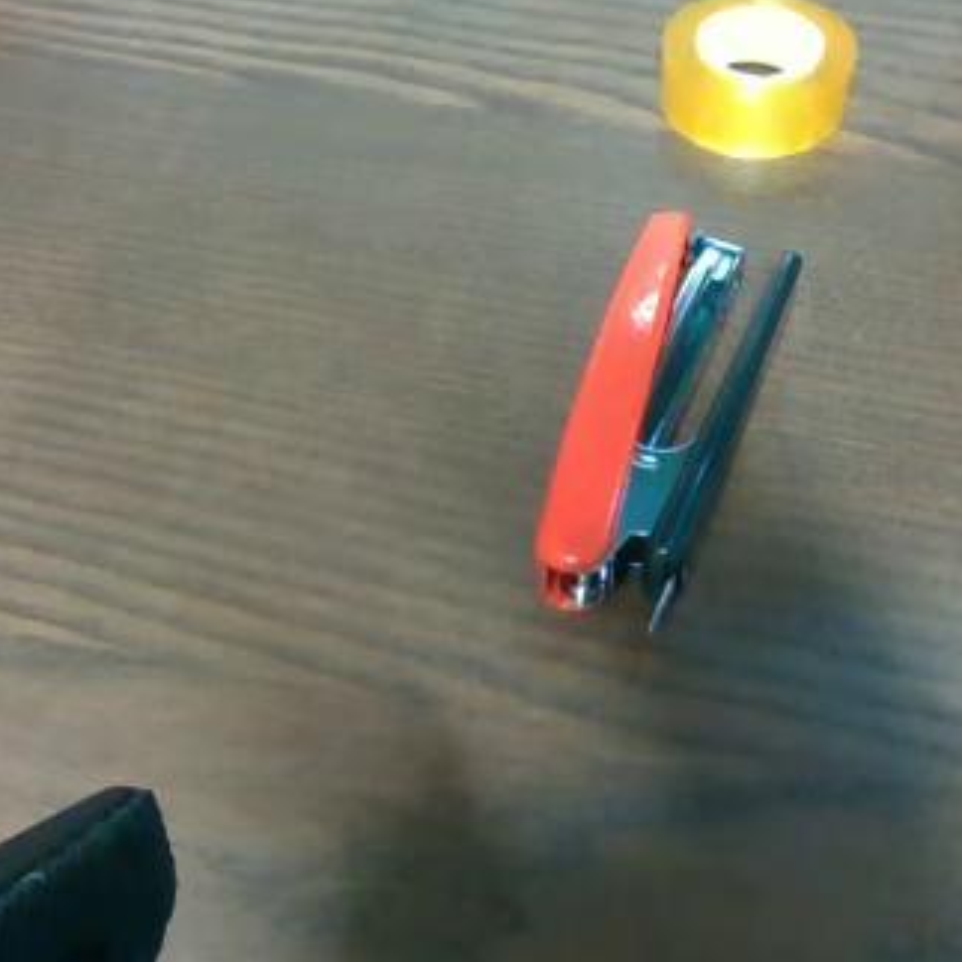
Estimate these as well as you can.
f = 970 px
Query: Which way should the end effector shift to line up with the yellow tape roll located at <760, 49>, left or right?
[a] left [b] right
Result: [b] right
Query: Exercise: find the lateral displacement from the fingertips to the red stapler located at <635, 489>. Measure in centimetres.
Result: Right: 0.5 cm.
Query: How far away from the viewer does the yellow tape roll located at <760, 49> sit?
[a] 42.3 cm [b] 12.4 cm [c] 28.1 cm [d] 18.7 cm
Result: [c] 28.1 cm
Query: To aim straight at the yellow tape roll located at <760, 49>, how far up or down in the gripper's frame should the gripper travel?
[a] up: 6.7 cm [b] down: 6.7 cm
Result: [a] up: 6.7 cm
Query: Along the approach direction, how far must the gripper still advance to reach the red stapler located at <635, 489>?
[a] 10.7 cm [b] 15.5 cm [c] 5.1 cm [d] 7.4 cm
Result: [a] 10.7 cm
